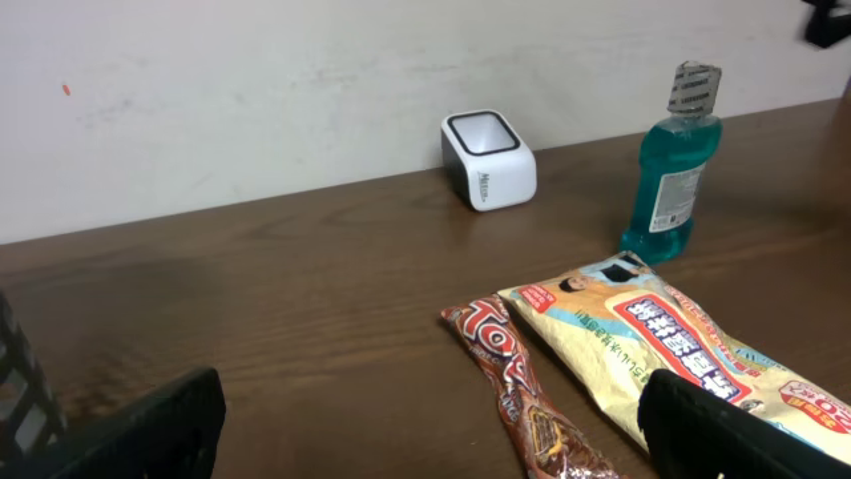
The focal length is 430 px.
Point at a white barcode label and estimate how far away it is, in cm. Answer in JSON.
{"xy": [678, 184], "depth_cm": 36.7}
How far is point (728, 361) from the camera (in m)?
0.263
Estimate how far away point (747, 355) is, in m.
0.272
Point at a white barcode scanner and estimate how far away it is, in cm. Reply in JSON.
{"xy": [488, 159], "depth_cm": 50.1}
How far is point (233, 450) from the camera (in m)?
0.273
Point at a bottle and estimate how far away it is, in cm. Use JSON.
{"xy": [681, 141], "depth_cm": 34.6}
